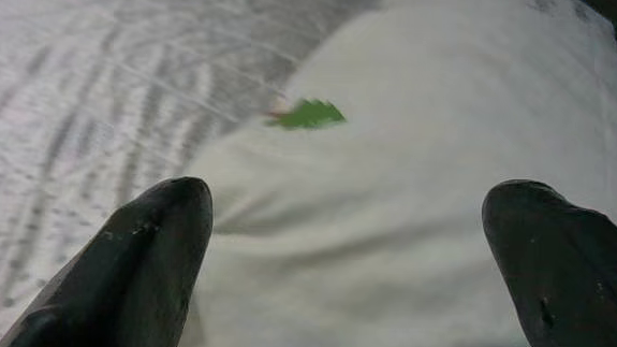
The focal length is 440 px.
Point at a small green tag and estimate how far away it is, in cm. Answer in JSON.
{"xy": [310, 114], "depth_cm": 27.4}
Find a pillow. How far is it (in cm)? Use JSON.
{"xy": [427, 240], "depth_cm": 20.9}
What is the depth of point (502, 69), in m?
0.28
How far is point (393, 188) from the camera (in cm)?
22.3
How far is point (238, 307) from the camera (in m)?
0.23
